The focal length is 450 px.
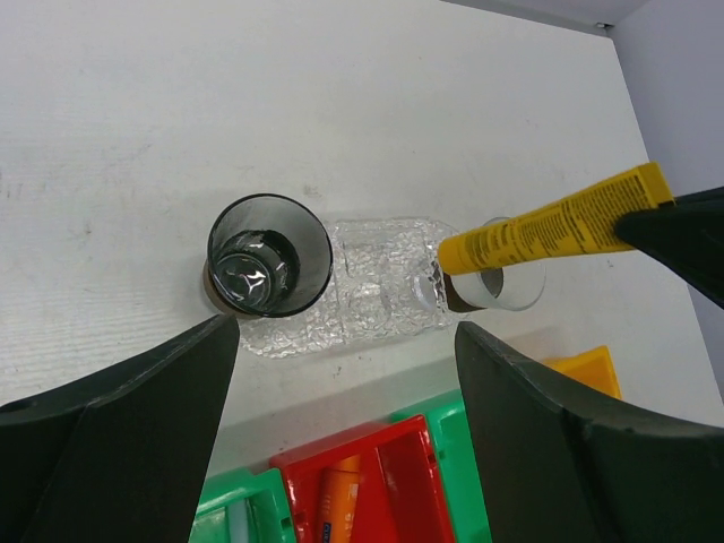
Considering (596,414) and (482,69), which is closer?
(596,414)

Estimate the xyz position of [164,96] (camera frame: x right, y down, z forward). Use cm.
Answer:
(-17.2, -15.8, 38.9)

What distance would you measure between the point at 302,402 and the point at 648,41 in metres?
0.834

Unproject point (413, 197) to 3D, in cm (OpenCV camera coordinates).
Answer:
(5.9, -8.7, 49.1)

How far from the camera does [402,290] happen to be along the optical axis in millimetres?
460

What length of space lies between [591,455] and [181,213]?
37.2 cm

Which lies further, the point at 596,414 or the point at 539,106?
the point at 539,106

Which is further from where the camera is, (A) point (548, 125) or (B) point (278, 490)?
(A) point (548, 125)

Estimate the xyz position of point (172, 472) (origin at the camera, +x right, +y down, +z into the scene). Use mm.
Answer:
(-43, 45, 101)

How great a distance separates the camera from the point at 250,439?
0.364 m

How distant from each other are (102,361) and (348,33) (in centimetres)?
41.8

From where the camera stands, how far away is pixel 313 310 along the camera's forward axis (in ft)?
1.346

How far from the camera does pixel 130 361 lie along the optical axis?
10.2 cm

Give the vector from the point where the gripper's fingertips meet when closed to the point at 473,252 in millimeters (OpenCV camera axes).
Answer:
(80, -33, 145)

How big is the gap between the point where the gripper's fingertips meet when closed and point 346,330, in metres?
0.275

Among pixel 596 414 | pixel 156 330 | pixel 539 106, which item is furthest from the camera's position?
pixel 539 106

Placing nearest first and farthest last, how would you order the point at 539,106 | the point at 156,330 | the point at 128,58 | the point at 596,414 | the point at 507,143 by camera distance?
the point at 596,414
the point at 156,330
the point at 128,58
the point at 507,143
the point at 539,106

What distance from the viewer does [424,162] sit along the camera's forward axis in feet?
1.671

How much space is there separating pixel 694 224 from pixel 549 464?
18.3 centimetres

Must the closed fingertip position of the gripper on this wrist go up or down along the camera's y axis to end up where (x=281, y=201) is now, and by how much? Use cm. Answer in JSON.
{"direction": "up", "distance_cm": 6.7}

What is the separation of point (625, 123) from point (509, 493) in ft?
2.638

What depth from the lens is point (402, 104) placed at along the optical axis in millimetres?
512

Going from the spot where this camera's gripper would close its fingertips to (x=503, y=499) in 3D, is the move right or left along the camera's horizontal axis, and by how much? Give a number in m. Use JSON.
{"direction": "right", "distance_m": 0.037}

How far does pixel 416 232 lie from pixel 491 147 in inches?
6.99

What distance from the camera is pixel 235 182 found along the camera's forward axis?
1.321 ft

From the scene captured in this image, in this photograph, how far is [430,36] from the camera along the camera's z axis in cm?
55.7

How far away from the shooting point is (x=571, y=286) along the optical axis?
58.2cm
